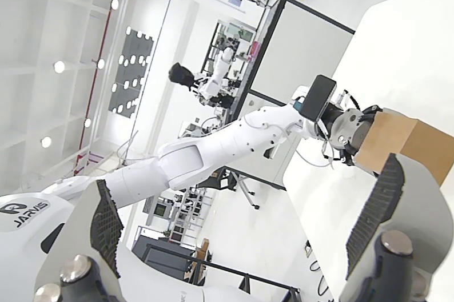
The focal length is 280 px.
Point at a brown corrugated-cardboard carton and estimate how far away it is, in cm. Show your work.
Position in the image: (393, 134)
Opposite edges: (368, 132), (448, 172)
Span in pixels = √((448 − 368)² + (172 − 132)²) = 89 px
Physical span ≈ 11.6 cm
Distance = focal length × physical span ÷ span in pixels = 280 × 11.6 ÷ 89 = 36.5 cm
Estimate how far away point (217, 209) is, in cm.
572.4
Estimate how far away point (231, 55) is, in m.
2.27
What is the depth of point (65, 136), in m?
5.74
